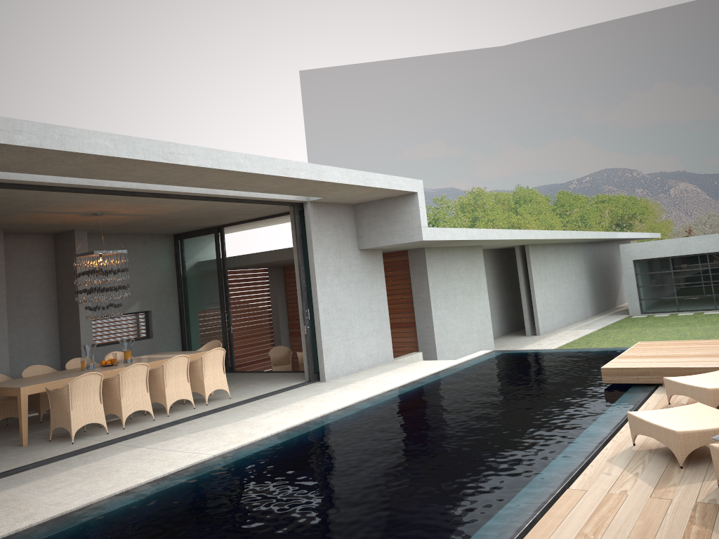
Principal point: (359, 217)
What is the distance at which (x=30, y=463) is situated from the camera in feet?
23.4

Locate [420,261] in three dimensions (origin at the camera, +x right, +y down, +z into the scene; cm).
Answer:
(145, 105, 1478)

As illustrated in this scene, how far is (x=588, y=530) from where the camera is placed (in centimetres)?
394

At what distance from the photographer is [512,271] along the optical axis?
75.3ft

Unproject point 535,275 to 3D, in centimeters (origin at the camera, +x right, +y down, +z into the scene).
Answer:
(584, 193, 2059)

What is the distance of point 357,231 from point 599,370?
17.1 ft

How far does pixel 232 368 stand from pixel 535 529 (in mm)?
10413

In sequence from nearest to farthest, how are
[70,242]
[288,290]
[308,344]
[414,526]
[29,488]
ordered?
[414,526] → [29,488] → [308,344] → [70,242] → [288,290]

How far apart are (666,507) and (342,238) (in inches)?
332

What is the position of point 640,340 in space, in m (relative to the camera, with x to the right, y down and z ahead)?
(7.53, 3.30, 16.62)

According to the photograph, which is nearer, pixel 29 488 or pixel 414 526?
pixel 414 526

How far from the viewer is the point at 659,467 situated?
4946 mm

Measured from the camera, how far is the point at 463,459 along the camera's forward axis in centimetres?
571

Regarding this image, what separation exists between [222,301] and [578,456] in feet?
31.7

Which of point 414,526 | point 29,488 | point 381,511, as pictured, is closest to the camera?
point 414,526

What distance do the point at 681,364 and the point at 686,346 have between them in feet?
5.35

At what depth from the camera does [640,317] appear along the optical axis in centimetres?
2306

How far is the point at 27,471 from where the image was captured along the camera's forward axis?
6880 millimetres

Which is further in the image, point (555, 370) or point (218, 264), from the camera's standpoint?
point (218, 264)

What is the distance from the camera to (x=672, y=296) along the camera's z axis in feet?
77.1

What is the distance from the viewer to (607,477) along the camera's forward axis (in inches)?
190

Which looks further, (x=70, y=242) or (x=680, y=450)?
(x=70, y=242)

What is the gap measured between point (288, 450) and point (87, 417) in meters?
3.21
